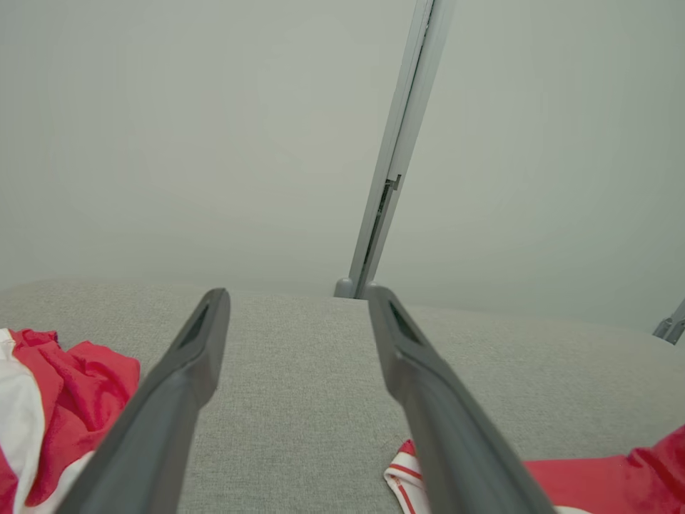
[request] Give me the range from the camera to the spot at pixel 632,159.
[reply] Approx. 87 centimetres.
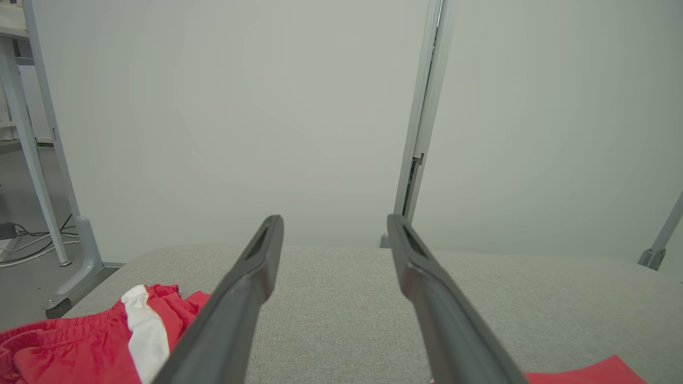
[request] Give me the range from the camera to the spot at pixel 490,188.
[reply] Approx. 82 centimetres.
